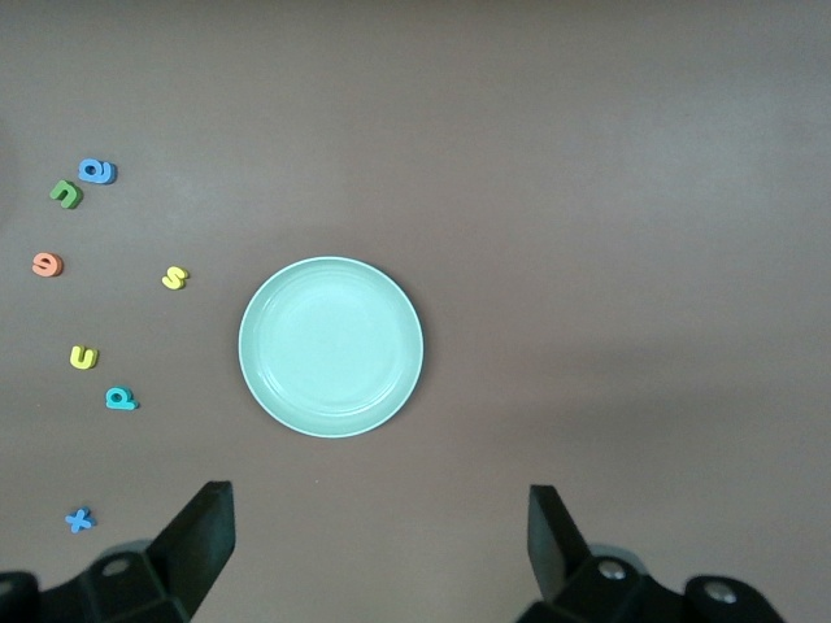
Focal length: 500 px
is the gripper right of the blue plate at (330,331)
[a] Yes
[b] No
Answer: [a]
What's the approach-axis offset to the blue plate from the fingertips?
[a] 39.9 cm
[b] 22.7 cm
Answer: [a]
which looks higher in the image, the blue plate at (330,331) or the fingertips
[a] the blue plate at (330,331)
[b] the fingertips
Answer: [a]
